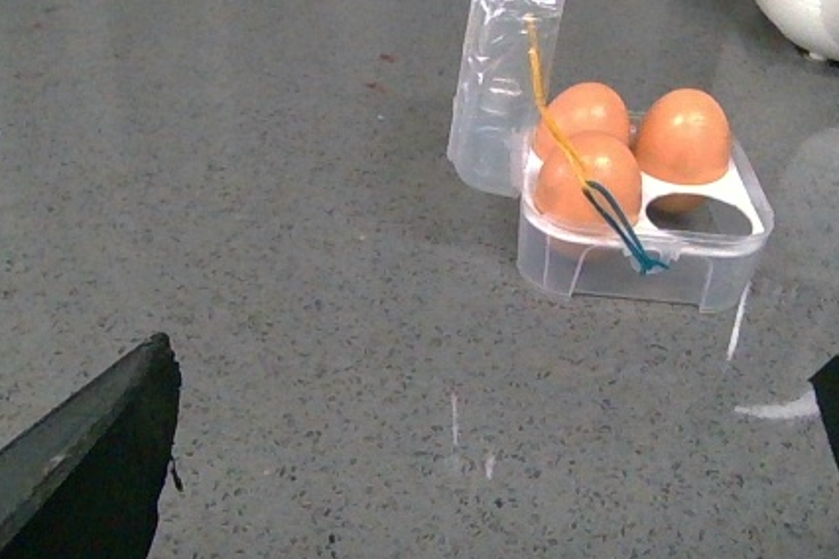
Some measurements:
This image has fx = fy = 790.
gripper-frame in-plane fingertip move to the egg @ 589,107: Right 6.1 cm and down 6.5 cm
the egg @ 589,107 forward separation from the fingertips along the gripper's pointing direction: 23.4 cm
